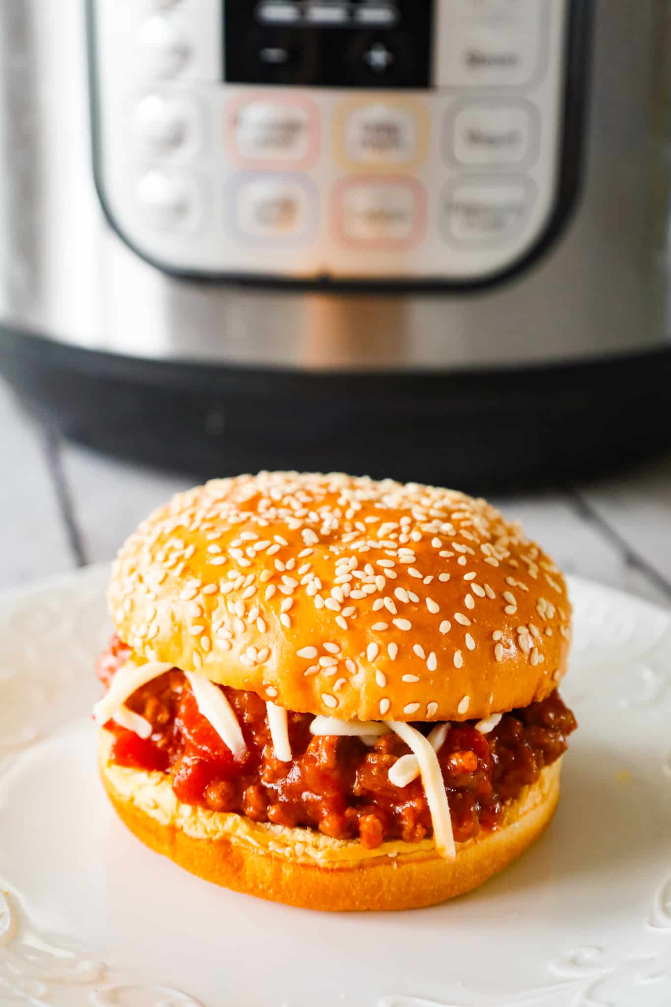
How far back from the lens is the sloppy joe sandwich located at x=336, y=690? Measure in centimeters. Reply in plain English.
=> 37.5 centimeters.
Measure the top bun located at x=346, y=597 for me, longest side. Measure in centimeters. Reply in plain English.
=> Roughly 10.1 centimeters at its longest.
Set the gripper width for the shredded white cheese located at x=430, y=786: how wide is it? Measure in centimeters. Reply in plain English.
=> I'd put it at 0.4 centimeters.
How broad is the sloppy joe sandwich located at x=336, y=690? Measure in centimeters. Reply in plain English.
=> Somewhere near 10.4 centimeters.
